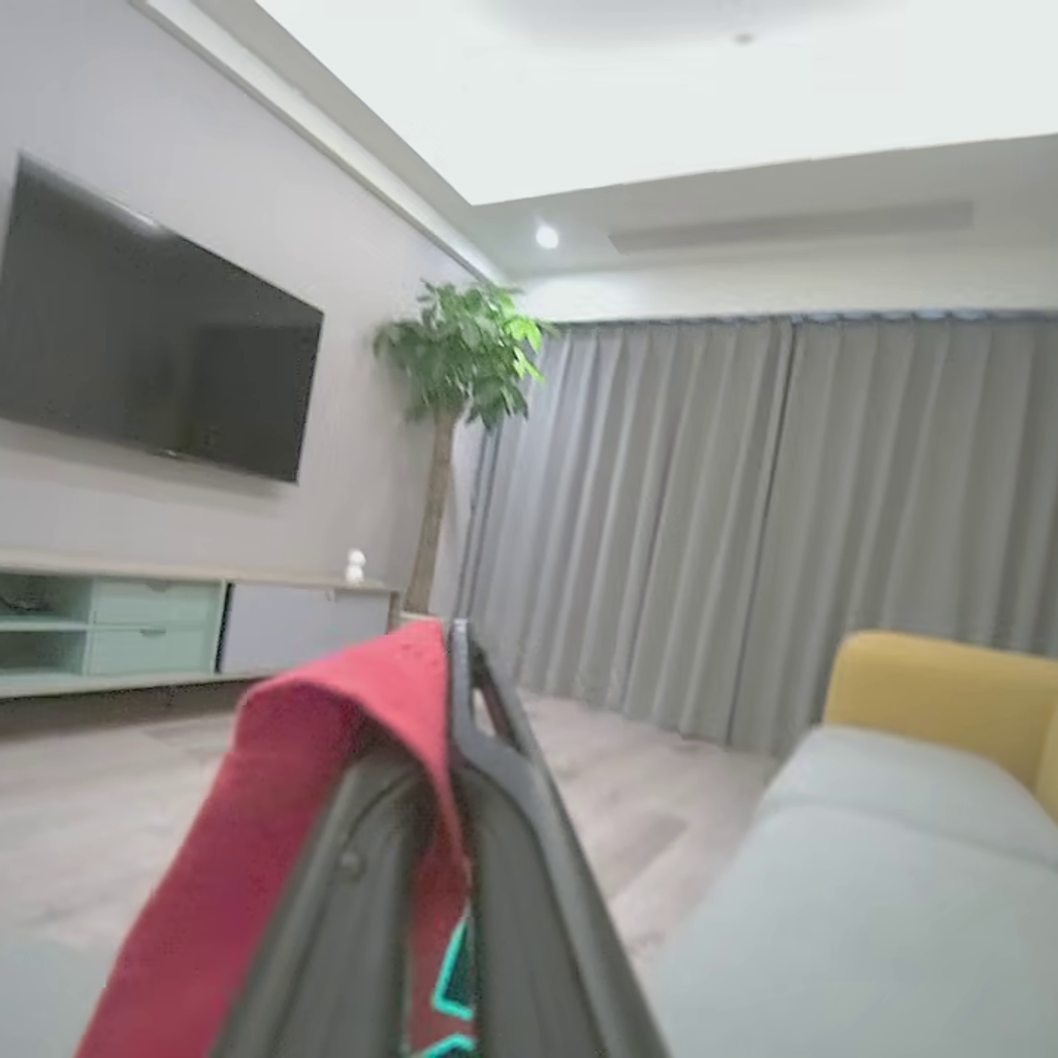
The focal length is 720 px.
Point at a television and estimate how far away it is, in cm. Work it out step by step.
Location: (150, 354)
Opposite edges: (130, 444), (177, 234)
Size in pixels = √((177 - 130)² + (444 - 234)²) = 215 px
True size ≈ 69.8 cm
Distance = focal length · true size / size in pixels = 720 · 69.8 / 215 = 233.7 cm
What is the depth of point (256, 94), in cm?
255.7
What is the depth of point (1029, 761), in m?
2.091
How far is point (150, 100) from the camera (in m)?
2.279
